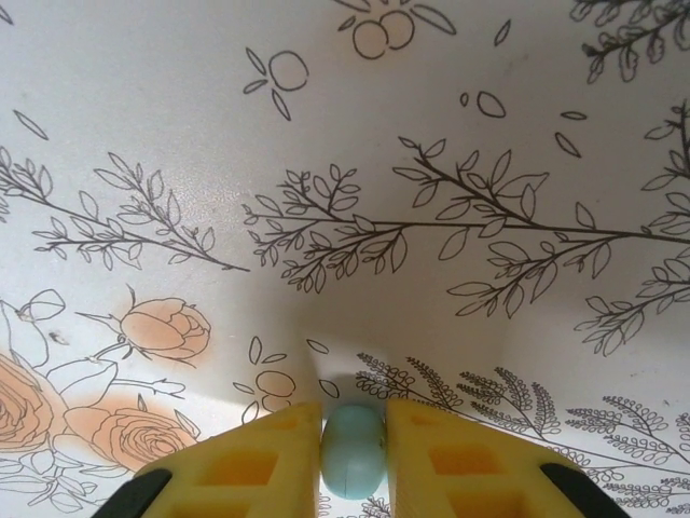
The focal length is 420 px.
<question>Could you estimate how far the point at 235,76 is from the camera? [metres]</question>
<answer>0.063 m</answer>
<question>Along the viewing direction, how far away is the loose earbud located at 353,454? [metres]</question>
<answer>0.086 m</answer>
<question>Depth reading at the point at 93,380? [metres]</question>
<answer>0.096 m</answer>
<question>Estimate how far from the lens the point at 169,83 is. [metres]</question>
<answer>0.064 m</answer>
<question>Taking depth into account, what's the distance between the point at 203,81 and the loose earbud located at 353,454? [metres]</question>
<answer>0.075 m</answer>
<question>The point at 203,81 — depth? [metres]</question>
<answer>0.064 m</answer>
